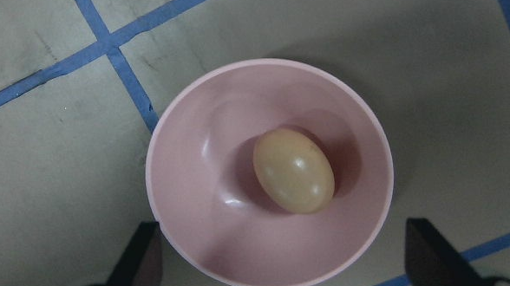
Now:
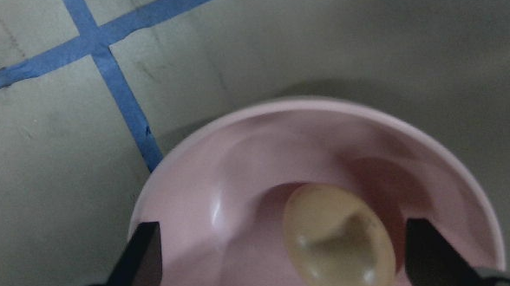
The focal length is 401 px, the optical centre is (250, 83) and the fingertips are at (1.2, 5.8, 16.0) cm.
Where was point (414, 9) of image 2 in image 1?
[329, 4]
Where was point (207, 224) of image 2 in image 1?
[200, 172]
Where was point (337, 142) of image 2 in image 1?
[287, 100]
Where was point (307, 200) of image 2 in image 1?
[268, 140]
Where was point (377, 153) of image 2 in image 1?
[314, 105]
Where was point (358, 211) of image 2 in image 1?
[303, 141]
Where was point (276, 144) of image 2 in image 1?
[244, 106]
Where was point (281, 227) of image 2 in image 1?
[253, 165]
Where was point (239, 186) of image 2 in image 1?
[222, 142]
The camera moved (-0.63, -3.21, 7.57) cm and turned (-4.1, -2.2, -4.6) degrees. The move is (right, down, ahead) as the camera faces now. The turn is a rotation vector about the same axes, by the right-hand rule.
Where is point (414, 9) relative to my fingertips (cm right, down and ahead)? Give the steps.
Match in image 1: (329, 4)
Lens distortion: small
With the camera's turn undone = (329, 4) rotated by (4.1, 2.2, 4.6) degrees = (354, -20)
Disparity in x = 354 - 414 = -60 px
Pixels from centre = 354 - 250 = 104 px
Depth = (focal length * move right - pixels from centre * move ahead) / disparity = (401 * (-0.63) - 104 * 7.57) / (-60) = (-252.63 - 787.28) / (-60) = -1039.91 / (-60) = 17.3 cm
Right of the camera = (x - centre x) * depth / focal length = (414 - 250) * 17.3 / 401 = 7.1 cm
Down from the camera = (y - centre y) * depth / focal length = (9 - 83) * 17.3 / 401 = -3.2 cm
From the fingertips = (right, down, depth) - fingertips = (7.1, -3.2, 17.3) - (1.2, 5.8, 16.0) = (5.9, -9.0, 1.3) cm
Between the fingers? no
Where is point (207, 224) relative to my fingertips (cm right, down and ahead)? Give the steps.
Match in image 1: (200, 172)
Lens distortion: small
With the camera's turn undone = (200, 172) rotated by (4.1, 2.2, 4.6) degrees = (210, 138)
Disparity in y = 138 - 224 = -86 px
Pixels from centre = 138 - 83 = 55 px
Depth = (focal length * move down - pixels from centre * move ahead) / disparity = (401 * (-3.21) - 55 * 7.57) / (-86) = (-1287.21 - 416.35) / (-86) = -1703.56 / (-86) = 19.8 cm
Right of the camera = (x - centre x) * depth / focal length = (207 - 250) * 19.8 / 401 = -2.1 cm
Down from the camera = (y - centre y) * depth / focal length = (224 - 83) * 19.8 / 401 = 7.0 cm
From the fingertips = (right, down, depth) - fingertips = (-2.1, 7.0, 19.8) - (1.2, 5.8, 16.0) = (-3.3, 1.2, 3.8) cm
Between the fingers? no
